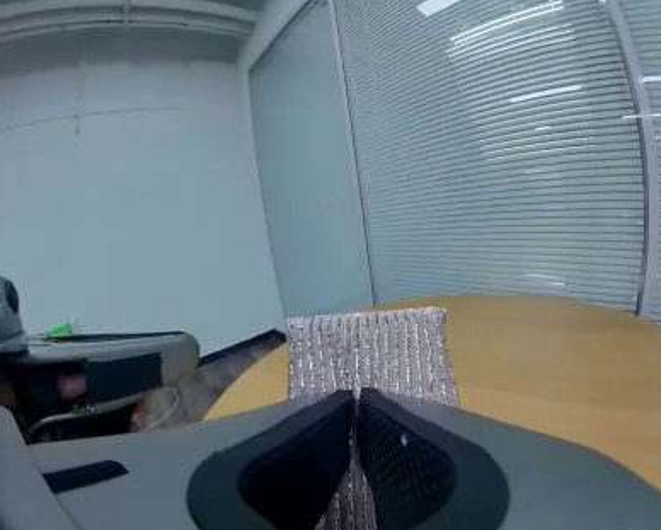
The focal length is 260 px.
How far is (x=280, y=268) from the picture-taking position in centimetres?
202.7

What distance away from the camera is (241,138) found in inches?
78.71

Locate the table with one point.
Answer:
(600,362)

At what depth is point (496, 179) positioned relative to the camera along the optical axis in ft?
2.324

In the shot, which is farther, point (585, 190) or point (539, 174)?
point (539, 174)

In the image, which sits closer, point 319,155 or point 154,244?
point 319,155

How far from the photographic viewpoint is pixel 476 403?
12.92 inches

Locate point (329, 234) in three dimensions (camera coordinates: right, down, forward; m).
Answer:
(-0.005, -0.173, 1.441)

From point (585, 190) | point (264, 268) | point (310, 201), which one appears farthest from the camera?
point (264, 268)

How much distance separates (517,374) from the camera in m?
0.362

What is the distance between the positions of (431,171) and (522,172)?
0.326 meters

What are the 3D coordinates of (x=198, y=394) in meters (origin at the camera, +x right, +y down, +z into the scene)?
(-0.926, 0.887, 1.590)

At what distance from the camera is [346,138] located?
3.891 feet

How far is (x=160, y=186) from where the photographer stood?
172.8cm

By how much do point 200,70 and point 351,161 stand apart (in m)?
1.812

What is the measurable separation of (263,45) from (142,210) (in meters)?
1.506

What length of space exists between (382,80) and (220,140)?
1.495 metres

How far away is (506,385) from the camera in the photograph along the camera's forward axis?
0.343 m
